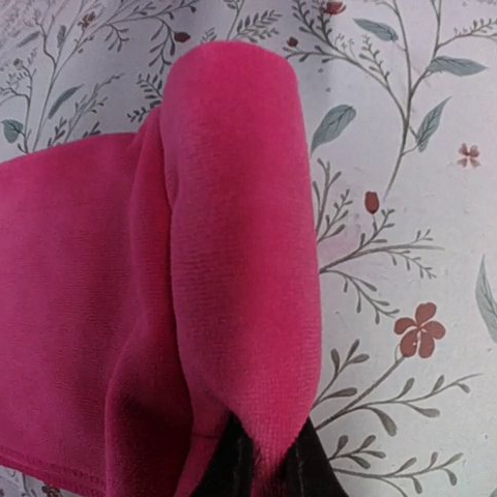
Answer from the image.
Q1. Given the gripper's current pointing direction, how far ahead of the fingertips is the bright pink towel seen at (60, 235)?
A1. ~5.5 cm

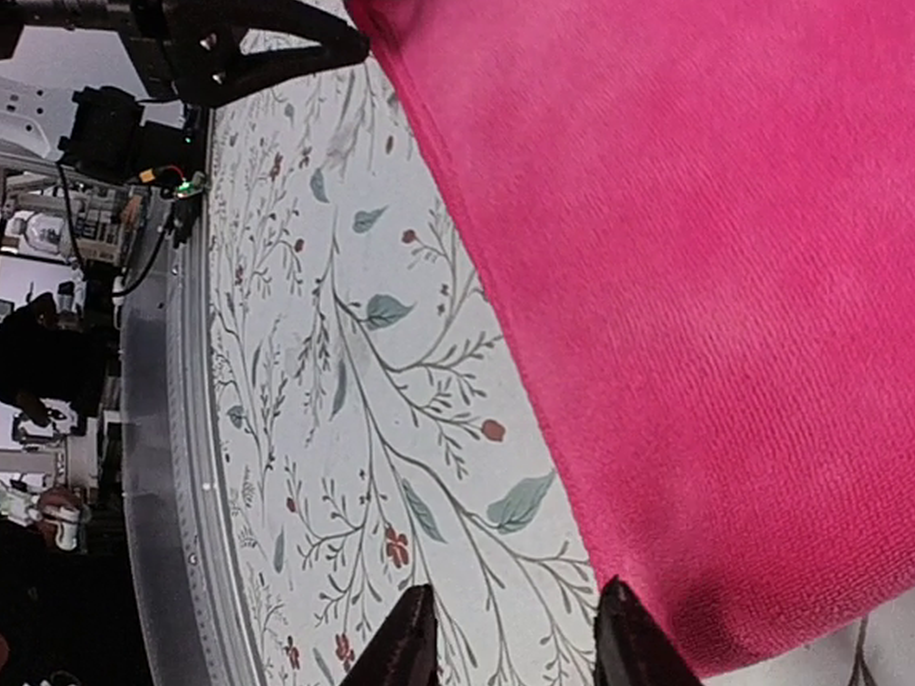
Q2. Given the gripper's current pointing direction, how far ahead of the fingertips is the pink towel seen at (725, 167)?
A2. ~4.5 cm

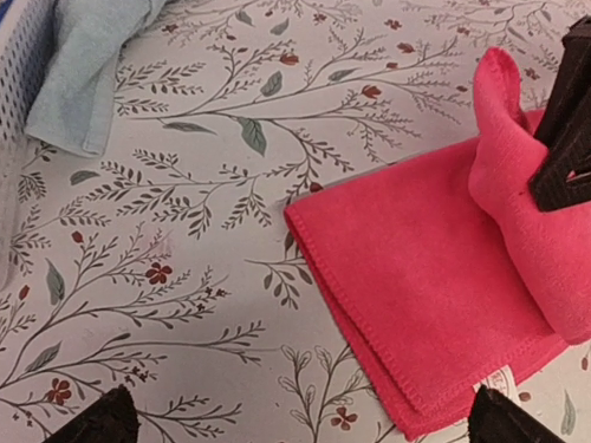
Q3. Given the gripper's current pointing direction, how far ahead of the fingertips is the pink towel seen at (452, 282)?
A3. ~11.4 cm

